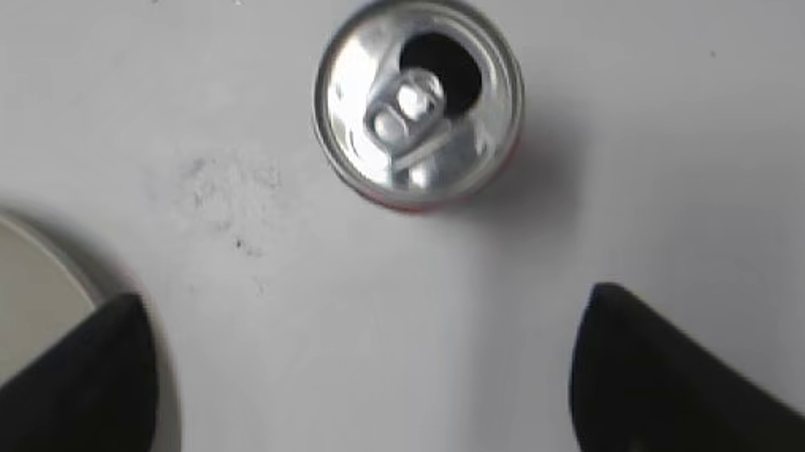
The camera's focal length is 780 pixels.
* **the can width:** 53mm.
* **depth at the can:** 190mm.
